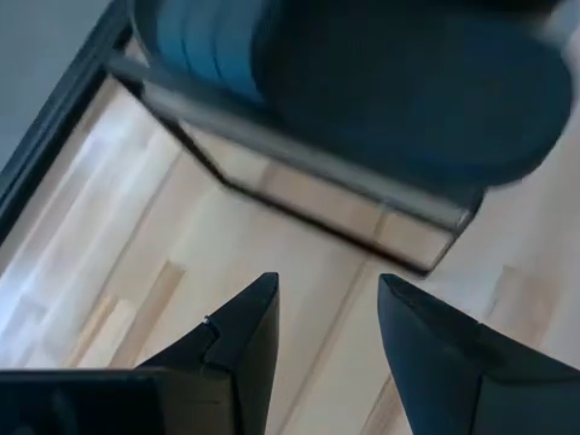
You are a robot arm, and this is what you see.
Depth reading at point (349, 288) in inches? Reply in plain English.
=> Depth: 13.2 inches.
What depth would a depth sensor at the camera report for point (468, 81) in inches? Reply in plain English.
=> The depth is 6.7 inches.
Measure the straight-line distance from point (29, 151) to point (265, 81). Answer in inches. Reply in plain English.
=> It's about 14.3 inches.
am i right that point (539, 406) is further from camera than point (537, 215)
(Y/N)
=> N
Which is at a greater distance from the camera, point (29, 151) or point (457, 389)? Reply in plain English.
=> The farther one is point (29, 151).
Can you tell how far point (265, 81) is from the camera in inches? Reply in plain English.
=> I'd say 7.1 inches.
In the actual world, point (349, 288) is how far from point (539, 406) in inches? Reply in plain English.
=> They're about 11.5 inches apart.
